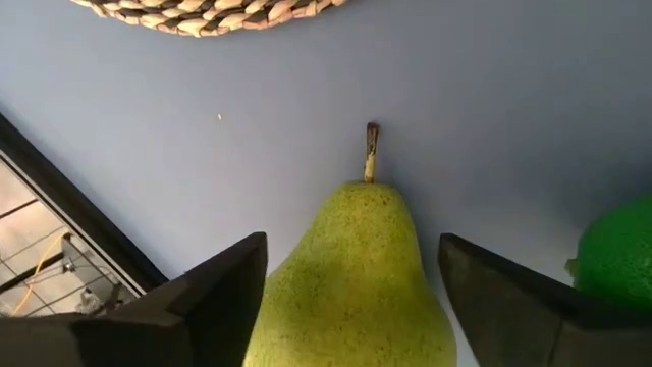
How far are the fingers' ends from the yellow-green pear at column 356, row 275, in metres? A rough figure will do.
0.02
